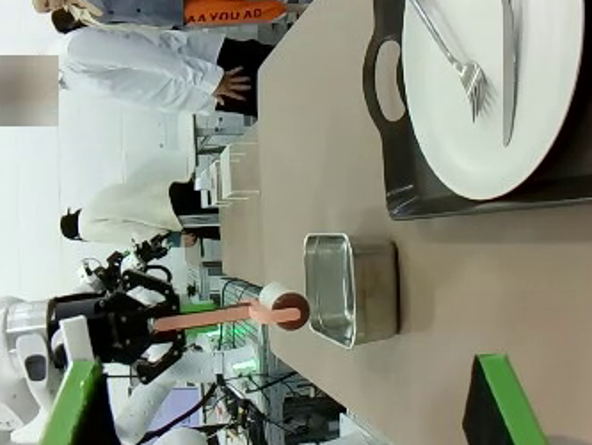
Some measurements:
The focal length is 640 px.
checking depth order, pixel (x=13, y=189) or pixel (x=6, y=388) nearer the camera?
pixel (x=6, y=388)
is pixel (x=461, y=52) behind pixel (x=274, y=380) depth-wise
no
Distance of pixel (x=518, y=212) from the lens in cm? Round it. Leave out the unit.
48
